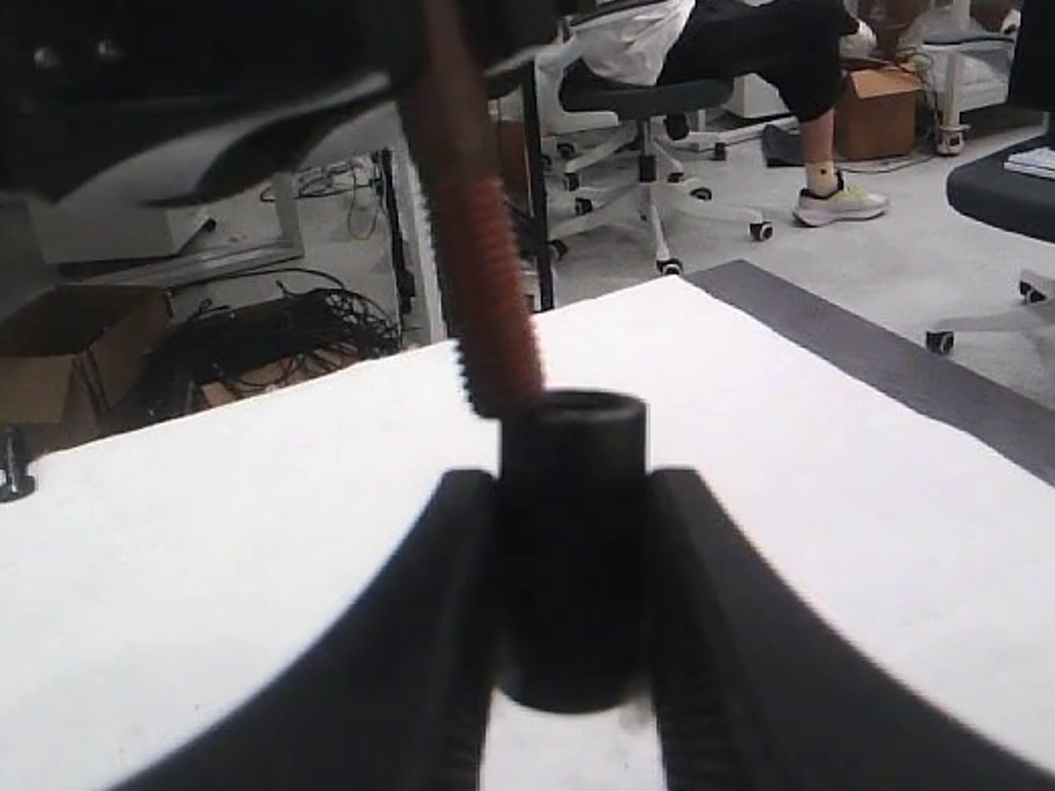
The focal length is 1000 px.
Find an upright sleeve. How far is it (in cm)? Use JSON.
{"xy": [570, 527], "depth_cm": 10.8}
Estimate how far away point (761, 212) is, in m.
3.047
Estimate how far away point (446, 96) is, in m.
0.101
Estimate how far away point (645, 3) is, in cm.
242.2
